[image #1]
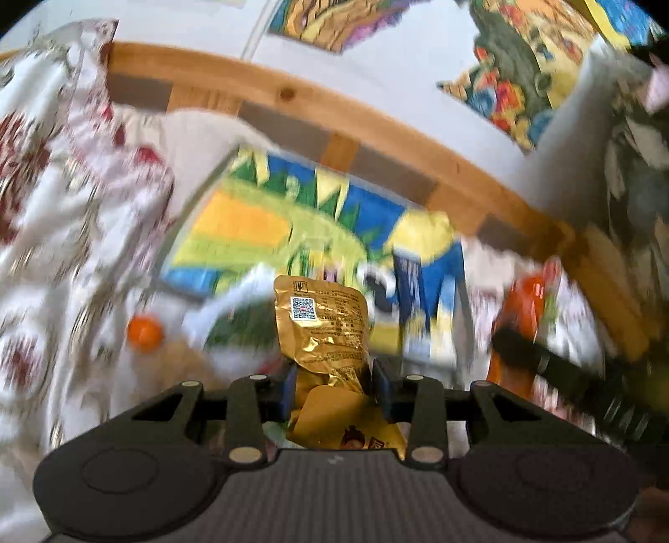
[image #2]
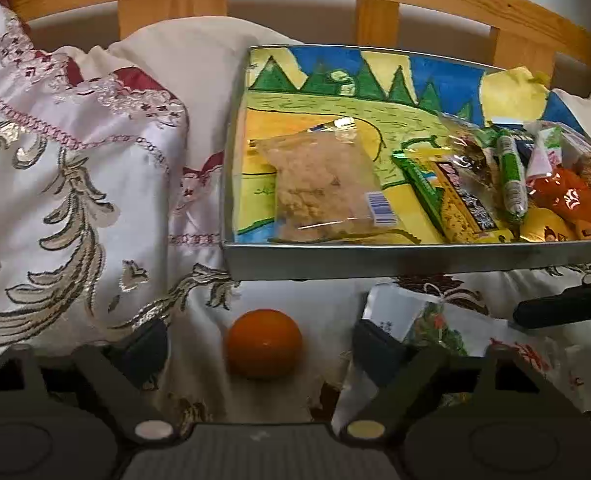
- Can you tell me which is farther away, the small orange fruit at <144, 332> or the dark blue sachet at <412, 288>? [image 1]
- The dark blue sachet, by depth.
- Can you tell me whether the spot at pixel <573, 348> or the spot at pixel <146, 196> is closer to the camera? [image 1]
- The spot at pixel <146, 196>, it seems.
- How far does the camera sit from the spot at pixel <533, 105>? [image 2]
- About 33.5 centimetres.
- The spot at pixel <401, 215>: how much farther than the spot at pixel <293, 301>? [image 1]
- It's 31.4 centimetres farther away.
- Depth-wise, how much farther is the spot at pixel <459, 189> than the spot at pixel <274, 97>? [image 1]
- The spot at pixel <459, 189> sits 9.6 centimetres further back.
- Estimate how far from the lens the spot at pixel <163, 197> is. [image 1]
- Around 30.0 centimetres.
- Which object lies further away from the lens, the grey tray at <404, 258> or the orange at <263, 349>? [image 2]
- The grey tray, it's more distant.
